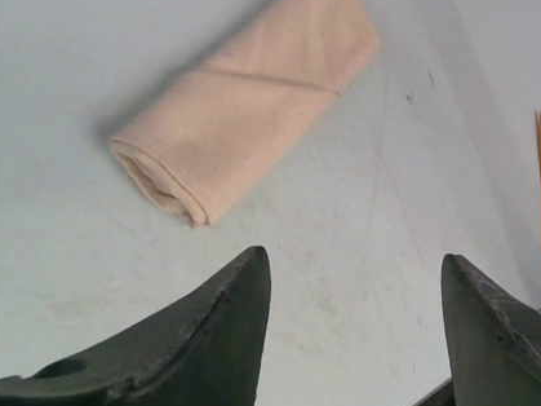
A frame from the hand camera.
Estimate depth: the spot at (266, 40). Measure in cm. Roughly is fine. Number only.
45

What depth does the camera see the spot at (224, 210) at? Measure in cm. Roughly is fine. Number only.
39

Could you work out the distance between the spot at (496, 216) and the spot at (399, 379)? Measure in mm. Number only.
216

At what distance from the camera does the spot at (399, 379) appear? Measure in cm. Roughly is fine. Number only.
44

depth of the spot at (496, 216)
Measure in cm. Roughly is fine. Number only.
55

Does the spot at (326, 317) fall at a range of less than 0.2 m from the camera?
Nope.

